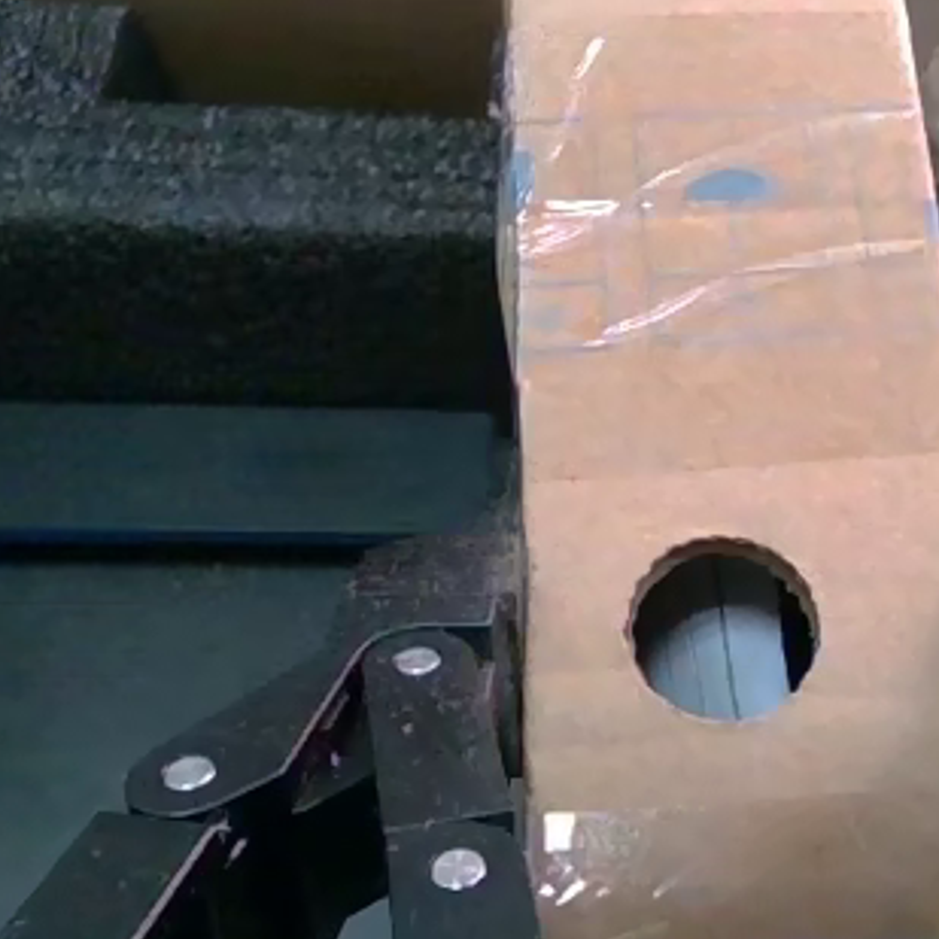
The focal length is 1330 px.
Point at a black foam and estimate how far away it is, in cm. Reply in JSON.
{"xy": [7, 241], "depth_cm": 31.4}
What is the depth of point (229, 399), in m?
0.370
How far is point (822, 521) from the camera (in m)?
0.142
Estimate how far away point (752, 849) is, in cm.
13.0
